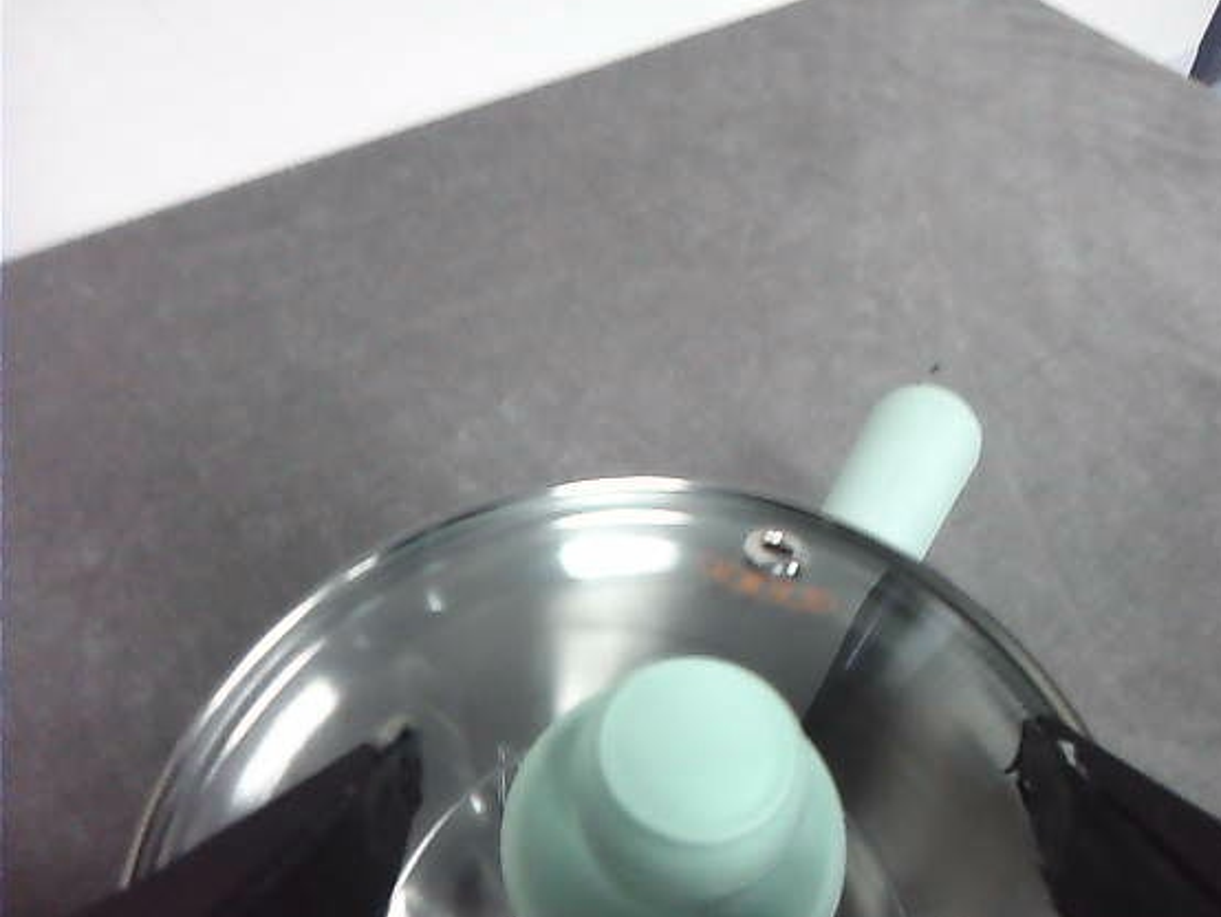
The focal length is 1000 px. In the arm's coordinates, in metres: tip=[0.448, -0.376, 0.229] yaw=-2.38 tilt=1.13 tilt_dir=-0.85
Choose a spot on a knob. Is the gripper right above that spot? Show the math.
Knob: at (673, 834)
Spot straight below the gripper: (726, 771)
Gap right in the image ≈ -0.006 m
Gap up in the image ≈ -0.008 m
Image right, in the arm's axes = (cos(yaw), sin(yaw)) = (cos(-2.38), sin(-2.38)) = (-0.724, -0.690)
Image up, in the arm's axes = (-sin(yaw), cos(yaw)) = (0.690, -0.724)
Move = gap right · image right + gap up · image up = -0.006 · (-0.724, -0.690) + (-0.008) · (0.690, -0.724) = (-0.001, 0.010) m
Goal = tip + move = (0.448, -0.376) + (-0.001, 0.010) = (0.447, -0.366) m
Distance to move = √((-0.001)² + 0.010²) = 0.010 m
Lined up (within 0.02 m)? 0.010 < 0.02, so yes
